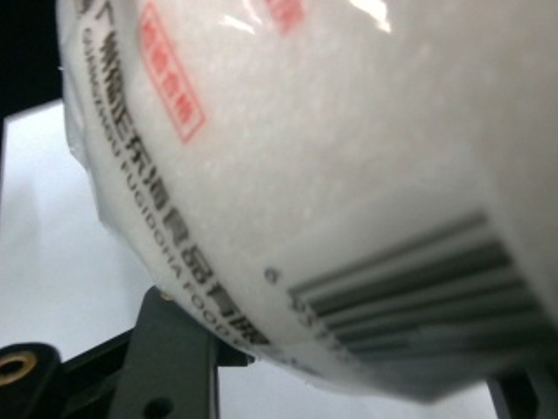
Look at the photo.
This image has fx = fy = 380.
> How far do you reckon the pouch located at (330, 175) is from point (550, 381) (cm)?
They're about 5.0 cm apart.
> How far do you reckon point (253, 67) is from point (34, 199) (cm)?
They're about 26.5 cm apart.
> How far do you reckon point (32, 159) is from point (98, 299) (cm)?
They're about 15.9 cm apart.
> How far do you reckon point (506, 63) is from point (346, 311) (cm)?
They're about 3.6 cm apart.
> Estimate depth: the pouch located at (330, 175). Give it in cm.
About 4.6 cm from the camera.
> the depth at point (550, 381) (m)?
Estimated at 0.057 m.
